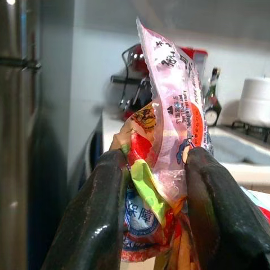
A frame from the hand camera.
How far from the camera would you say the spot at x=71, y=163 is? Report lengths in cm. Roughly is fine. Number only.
100
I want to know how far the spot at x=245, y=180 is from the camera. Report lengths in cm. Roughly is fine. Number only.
53
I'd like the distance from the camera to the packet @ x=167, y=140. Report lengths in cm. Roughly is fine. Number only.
9
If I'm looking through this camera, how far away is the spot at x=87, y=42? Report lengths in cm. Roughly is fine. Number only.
90
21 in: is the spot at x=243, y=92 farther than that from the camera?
yep
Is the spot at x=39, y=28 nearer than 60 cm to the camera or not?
yep
